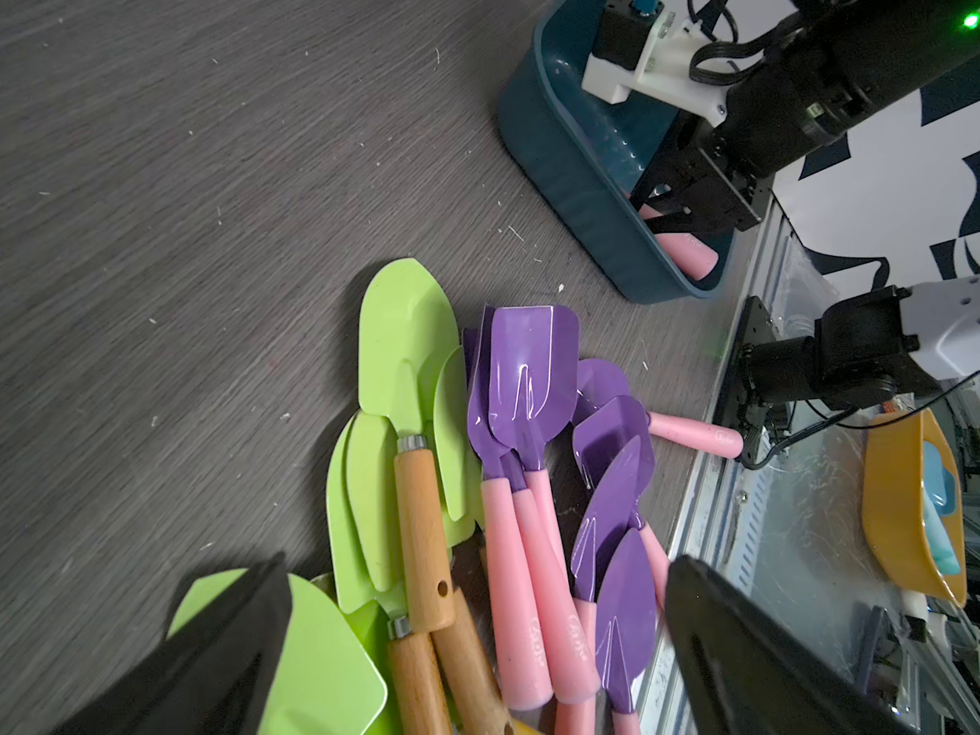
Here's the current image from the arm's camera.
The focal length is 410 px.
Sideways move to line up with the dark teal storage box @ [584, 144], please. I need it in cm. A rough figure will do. Right: 8 cm.
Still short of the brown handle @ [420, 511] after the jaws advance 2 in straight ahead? Yes.
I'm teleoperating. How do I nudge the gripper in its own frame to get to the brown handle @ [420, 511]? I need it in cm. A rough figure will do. Left: 2 cm; down: 7 cm; forward: 9 cm.
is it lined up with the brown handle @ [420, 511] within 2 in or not No.
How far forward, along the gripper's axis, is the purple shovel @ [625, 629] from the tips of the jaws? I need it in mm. 117 mm.
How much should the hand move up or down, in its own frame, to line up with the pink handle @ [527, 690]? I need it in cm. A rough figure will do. Down: 13 cm.
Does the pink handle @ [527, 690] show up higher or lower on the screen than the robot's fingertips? Lower.
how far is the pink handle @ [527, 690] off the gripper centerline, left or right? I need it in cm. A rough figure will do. Right: 3 cm.
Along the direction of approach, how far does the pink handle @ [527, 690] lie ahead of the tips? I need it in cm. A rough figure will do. 4 cm.
